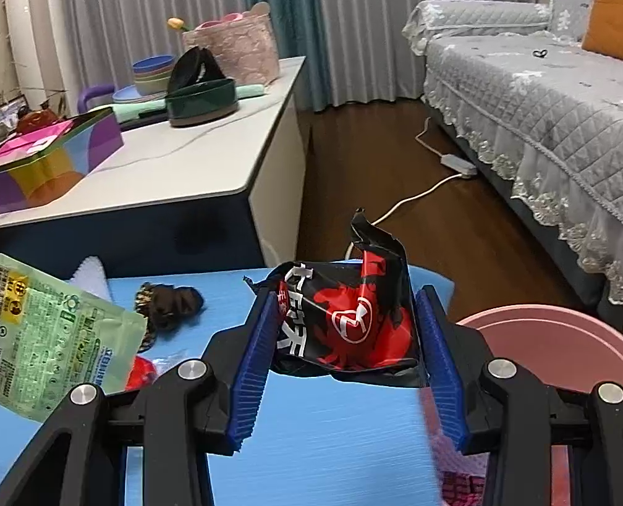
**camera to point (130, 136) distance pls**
66.1 cm.

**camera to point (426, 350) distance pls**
9.9 cm.

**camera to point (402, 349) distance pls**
10.8 cm.

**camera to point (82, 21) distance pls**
173.2 cm.

